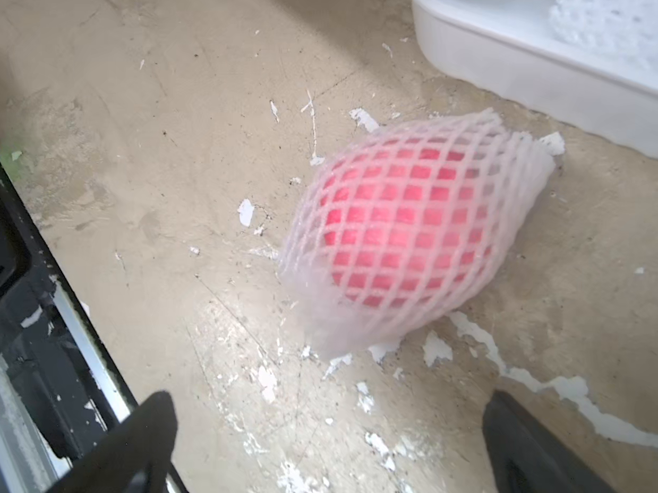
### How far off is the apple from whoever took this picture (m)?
approximately 0.138 meters

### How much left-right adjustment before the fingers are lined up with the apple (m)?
0.029 meters to the right

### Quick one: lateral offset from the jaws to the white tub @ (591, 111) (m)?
0.130 meters to the right

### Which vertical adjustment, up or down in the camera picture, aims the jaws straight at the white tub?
up

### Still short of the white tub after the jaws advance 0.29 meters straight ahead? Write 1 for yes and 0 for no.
0

